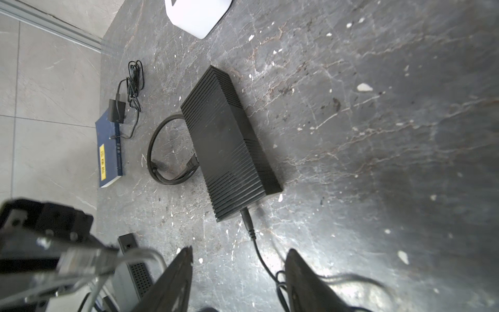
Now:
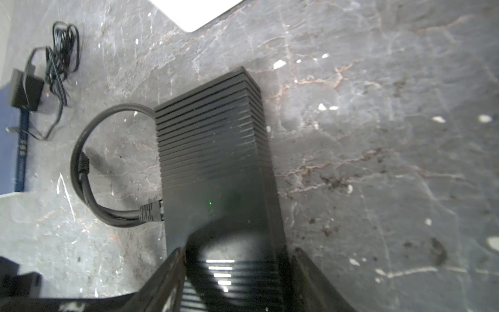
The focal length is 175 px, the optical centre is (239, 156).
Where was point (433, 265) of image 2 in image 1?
[335, 112]
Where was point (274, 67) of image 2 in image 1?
[249, 40]
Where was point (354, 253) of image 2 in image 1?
[299, 124]
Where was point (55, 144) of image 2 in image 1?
[136, 138]
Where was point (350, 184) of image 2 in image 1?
[293, 88]
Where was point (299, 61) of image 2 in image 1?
[260, 31]
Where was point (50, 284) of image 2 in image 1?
[145, 223]
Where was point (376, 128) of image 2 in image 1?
[301, 52]
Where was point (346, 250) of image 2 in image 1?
[295, 124]
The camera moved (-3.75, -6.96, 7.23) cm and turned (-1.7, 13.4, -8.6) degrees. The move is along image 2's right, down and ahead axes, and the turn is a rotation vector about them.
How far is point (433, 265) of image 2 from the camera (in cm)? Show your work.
In image 1: (335, 112)
Lens distortion: small, but non-square pixels can throw off triangulation
Depth ≈ 7.4 cm
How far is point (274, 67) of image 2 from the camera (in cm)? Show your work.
In image 1: (249, 40)
Lens distortion: small, but non-square pixels can throw off triangulation
Depth ≈ 11.1 cm
